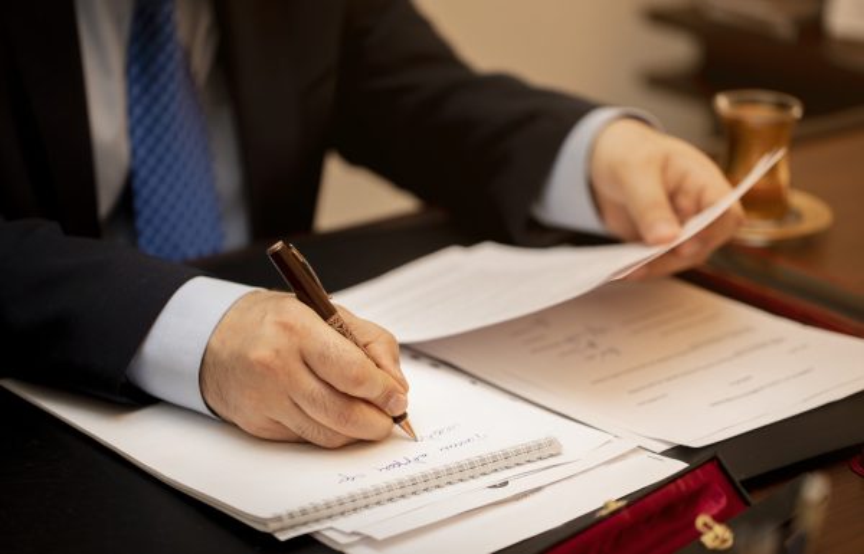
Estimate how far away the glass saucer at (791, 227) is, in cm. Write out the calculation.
Edge pixels: (734, 239), (833, 216)
Real span ≈ 7.2 cm
Span in pixels = √((833 − 734)² + (239 − 216)²) = 102 px
Focal length ≈ 2100 px
Depth = focal length × real span / span in pixels = 2100 × 7.2 / 102 = 148.2 cm
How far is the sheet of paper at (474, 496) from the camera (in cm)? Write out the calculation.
Edge pixels: (349, 533), (635, 445)
Real span ≈ 15.9 cm
Span in pixels = √((635 − 349)² + (533 − 445)²) = 299 px
Depth = focal length × real span / span in pixels = 2100 × 15.9 / 299 = 111.7 cm
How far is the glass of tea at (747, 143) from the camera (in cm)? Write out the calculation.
Edge pixels: (756, 89), (756, 218)
Real span ≈ 9.2 cm
Span in pixels = 218 − 89 = 129 px
Depth = focal length × real span / span in pixels = 2100 × 9.2 / 129 = 149.8 cm
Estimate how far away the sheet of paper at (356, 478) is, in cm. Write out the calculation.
Edge pixels: (1, 382), (612, 439)
Real span ≈ 34.1 cm
Span in pixels = √((612 − 1)² + (439 − 382)²) = 614 px
Depth = focal length × real span / span in pixels = 2100 × 34.1 / 614 = 116.6 cm
